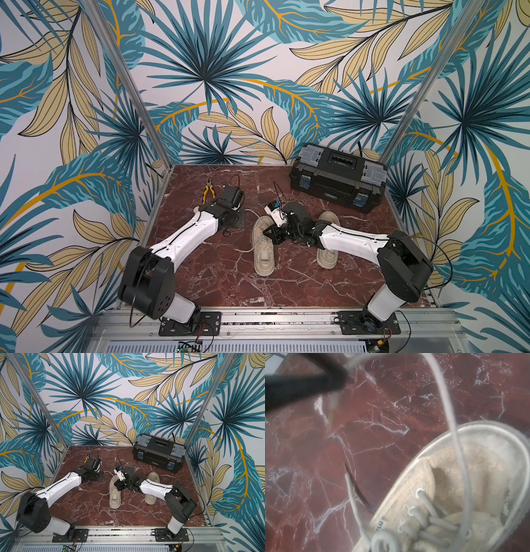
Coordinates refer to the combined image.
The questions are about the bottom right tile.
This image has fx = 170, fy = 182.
<question>How far must the arm move sideways so the gripper is aligned with the worn cream low-top shoe at [483, 459]?</question>
<answer>right by 7.7 cm</answer>
<question>how far ahead of the gripper tips is the worn cream low-top shoe at [483, 459] along its axis</question>
<answer>5.4 cm</answer>
